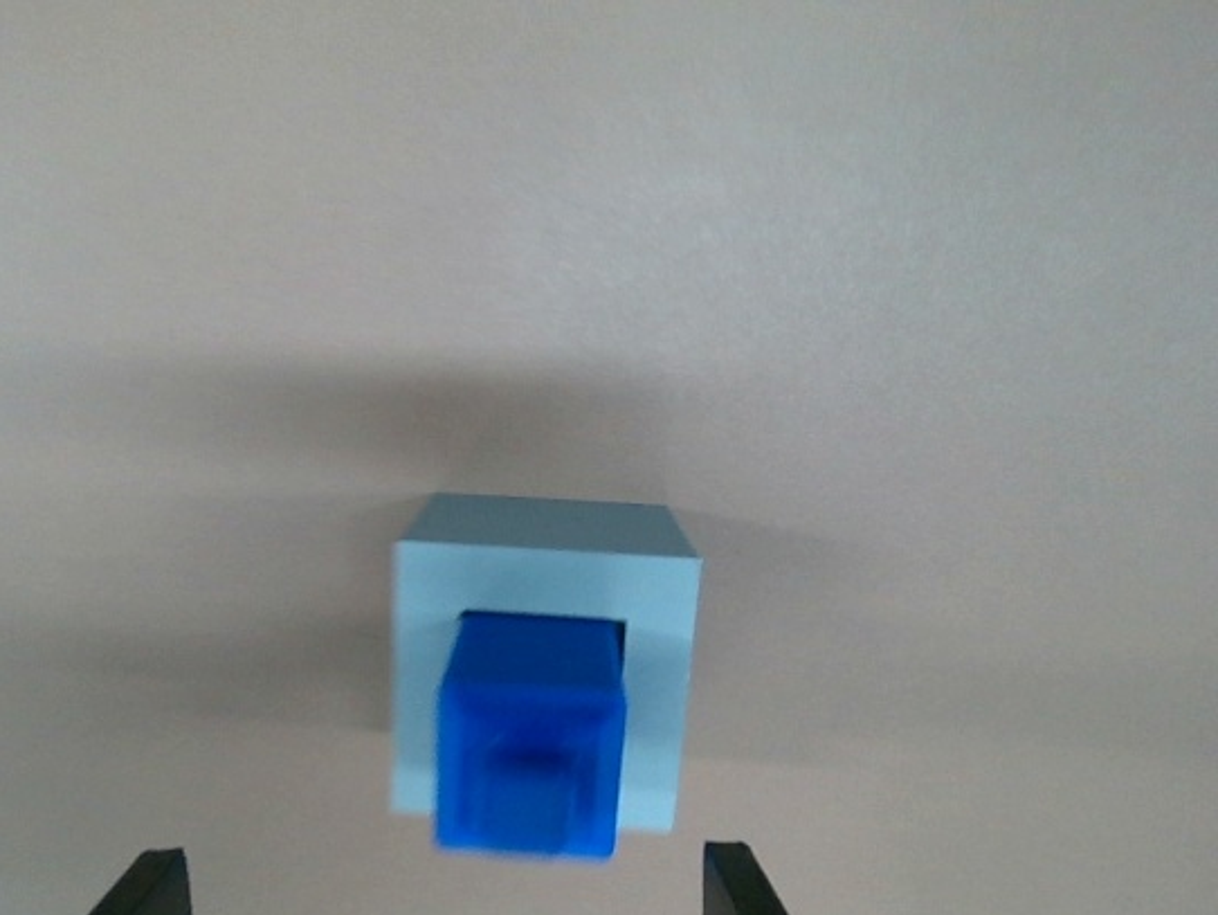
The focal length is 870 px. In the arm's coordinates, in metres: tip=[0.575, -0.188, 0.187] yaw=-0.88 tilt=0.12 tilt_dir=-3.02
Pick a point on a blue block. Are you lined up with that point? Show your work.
Blue block: at (531, 695)
Where the gripper would land: (485, 705)
Gap right in the image ~ 0.012 m
Gap up in the image ~ 0.002 m
Image right, in the arm's axes = (cos(yaw), sin(yaw)) = (cos(-0.88), sin(-0.88)) = (0.637, -0.771)
Image up, in the arm's axes = (-sin(yaw), cos(yaw)) = (0.771, 0.637)
Move = gap right * image right + gap up * image up = 0.012 * (0.637, -0.771) + 0.002 * (0.771, 0.637) = (0.009, -0.008) m
Goal = tip + move = (0.575, -0.188) + (0.009, -0.008) = (0.584, -0.196) m
Length of the move = sqrt(0.009**2 + (-0.008)**2) = 0.012 m
Lined up (within 0.02 m)? 0.012 < 0.02, so yes
